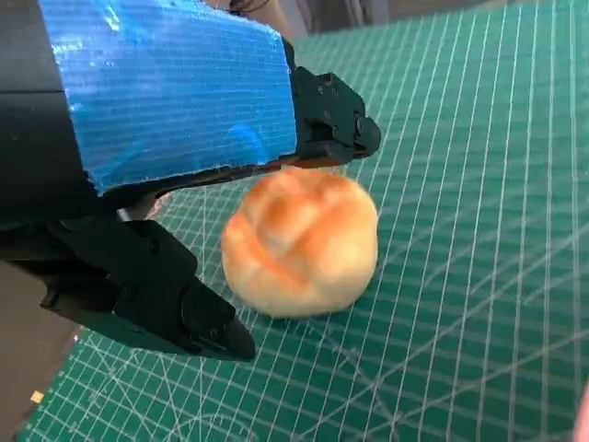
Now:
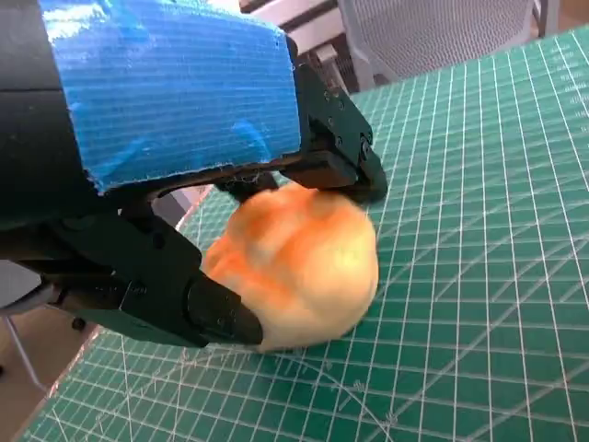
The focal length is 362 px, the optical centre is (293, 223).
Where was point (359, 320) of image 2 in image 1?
[359, 296]
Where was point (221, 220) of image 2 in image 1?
hidden
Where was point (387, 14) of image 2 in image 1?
out of view
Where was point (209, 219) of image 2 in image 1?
hidden
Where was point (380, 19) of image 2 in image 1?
out of view
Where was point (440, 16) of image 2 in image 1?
out of view
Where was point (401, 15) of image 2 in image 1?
out of view
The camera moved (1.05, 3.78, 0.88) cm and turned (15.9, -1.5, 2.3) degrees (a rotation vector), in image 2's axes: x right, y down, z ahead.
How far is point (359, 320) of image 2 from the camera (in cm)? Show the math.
Same point in image 1: (359, 296)
Lens distortion: small
Without the rotation = (359, 296) rotated by (-15.9, 1.5, -2.3) degrees = (382, 407)
Disparity in y = 407 − 320 = 87 px
Pixels from centre = 407 − 223 = 184 px
Depth = (focal length × move down − pixels from centre × move ahead) ÷ disparity = (362 × 3.78 − 184 × 0.88) ÷ 87 = (1368.36 − 161.92) ÷ 87 = 1206.44 ÷ 87 = 13.9 cm
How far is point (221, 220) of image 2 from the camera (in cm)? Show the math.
Same point in image 1: hidden, so can't triangulate
Depth ≈ 26.3 cm
